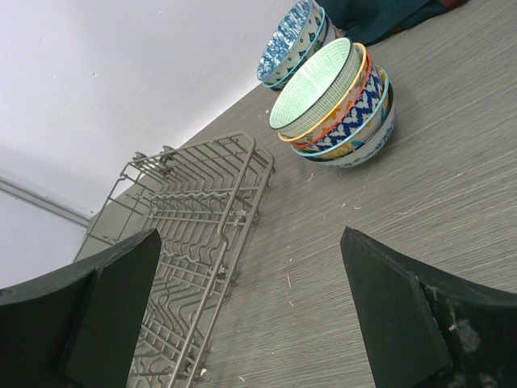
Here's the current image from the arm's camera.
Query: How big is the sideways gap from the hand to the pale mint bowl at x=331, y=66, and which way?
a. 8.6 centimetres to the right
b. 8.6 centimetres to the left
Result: a
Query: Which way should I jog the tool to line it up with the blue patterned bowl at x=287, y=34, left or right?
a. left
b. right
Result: b
